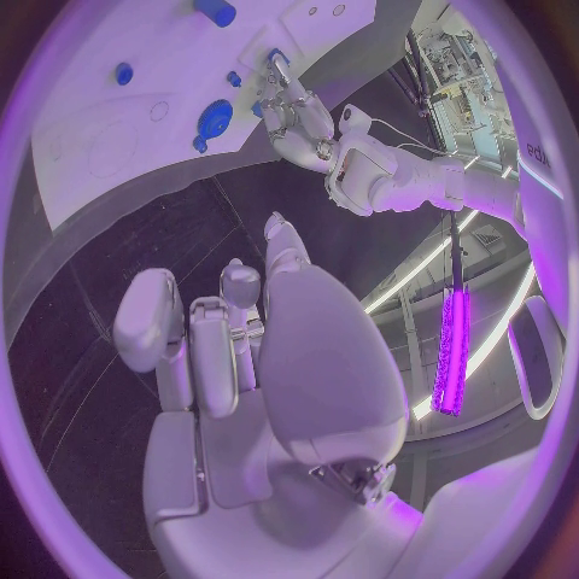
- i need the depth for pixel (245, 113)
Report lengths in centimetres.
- 24.1 centimetres
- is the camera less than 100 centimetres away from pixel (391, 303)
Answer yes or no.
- no
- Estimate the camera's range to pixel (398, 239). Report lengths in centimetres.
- 116.4 centimetres
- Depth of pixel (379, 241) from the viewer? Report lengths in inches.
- 46.0 inches
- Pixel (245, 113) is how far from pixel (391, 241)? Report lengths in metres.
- 1.344 metres
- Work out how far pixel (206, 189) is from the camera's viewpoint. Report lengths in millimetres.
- 686 millimetres
